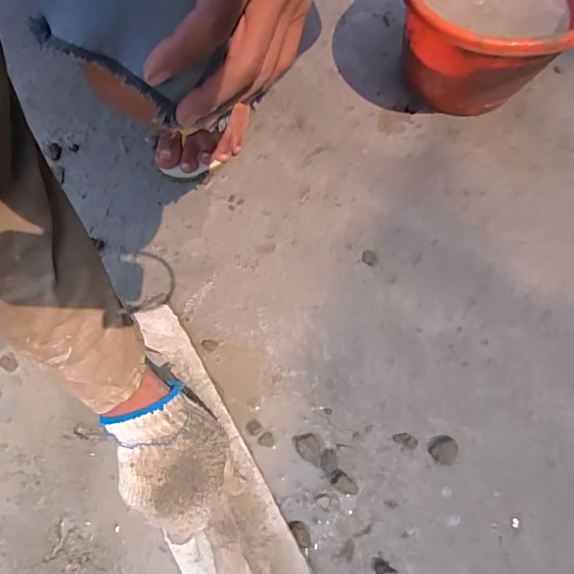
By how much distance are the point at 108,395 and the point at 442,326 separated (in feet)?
1.275

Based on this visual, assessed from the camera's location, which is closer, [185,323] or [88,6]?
[88,6]

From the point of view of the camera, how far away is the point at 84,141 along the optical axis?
0.613 meters

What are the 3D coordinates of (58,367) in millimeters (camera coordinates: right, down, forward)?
(-171, 60, 327)

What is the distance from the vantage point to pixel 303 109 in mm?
650

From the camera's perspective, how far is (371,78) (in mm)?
663

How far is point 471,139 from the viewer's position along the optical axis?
2.112ft

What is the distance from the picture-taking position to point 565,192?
2.088 feet

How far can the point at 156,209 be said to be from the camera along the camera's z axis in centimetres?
58.7

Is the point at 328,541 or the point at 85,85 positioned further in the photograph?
the point at 85,85

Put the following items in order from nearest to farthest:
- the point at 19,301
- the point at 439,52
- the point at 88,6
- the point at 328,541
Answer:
the point at 88,6, the point at 19,301, the point at 328,541, the point at 439,52

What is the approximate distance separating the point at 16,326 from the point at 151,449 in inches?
6.06

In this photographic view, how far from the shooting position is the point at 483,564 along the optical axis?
506 mm

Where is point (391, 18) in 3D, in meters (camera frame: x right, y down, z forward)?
(0.148, -0.393, 0.699)

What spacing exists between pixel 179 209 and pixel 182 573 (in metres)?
0.412

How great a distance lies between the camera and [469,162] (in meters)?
0.638

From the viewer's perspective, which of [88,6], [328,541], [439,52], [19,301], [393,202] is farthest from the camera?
[393,202]

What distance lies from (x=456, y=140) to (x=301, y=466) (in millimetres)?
461

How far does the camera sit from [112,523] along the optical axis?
0.475m

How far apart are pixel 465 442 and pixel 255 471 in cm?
23.2

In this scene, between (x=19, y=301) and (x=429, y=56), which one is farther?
(x=429, y=56)

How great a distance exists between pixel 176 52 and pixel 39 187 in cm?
15.0

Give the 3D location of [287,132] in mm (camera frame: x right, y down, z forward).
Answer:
(-4, -212, 637)
